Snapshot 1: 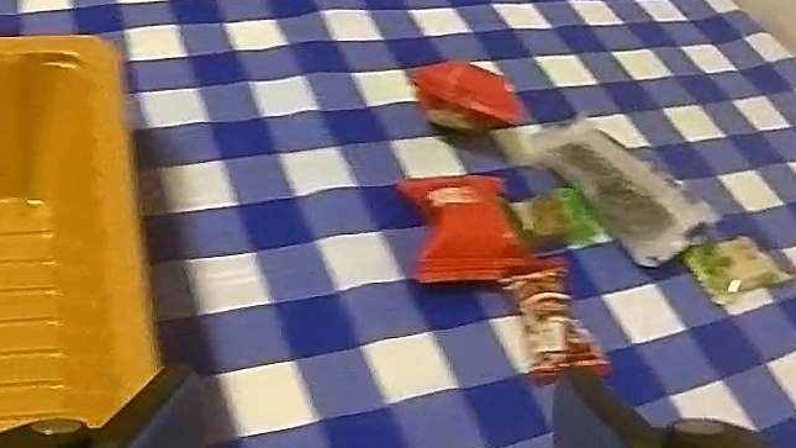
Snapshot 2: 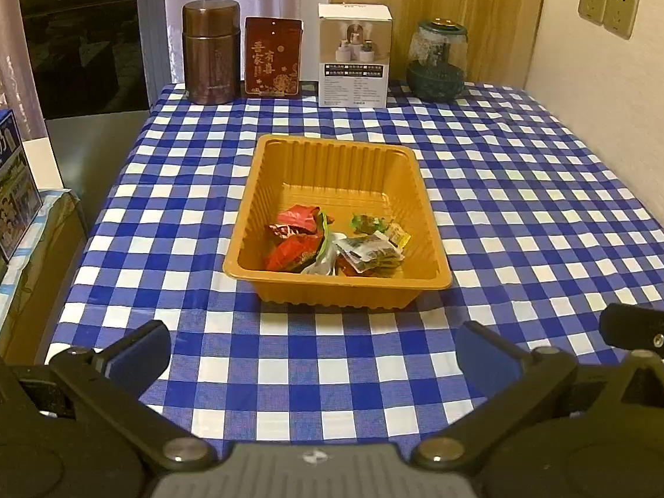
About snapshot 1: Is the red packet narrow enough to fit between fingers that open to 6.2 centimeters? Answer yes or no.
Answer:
Yes.
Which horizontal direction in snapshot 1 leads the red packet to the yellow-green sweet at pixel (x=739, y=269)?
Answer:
Right.
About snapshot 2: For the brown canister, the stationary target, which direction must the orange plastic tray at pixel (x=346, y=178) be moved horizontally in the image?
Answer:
Left.
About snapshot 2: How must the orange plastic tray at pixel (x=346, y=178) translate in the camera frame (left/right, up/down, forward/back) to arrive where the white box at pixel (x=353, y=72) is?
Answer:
2.8 centimeters to the right, 21.7 centimeters up, 17.7 centimeters forward.
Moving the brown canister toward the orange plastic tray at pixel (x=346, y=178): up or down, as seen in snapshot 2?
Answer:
Down.
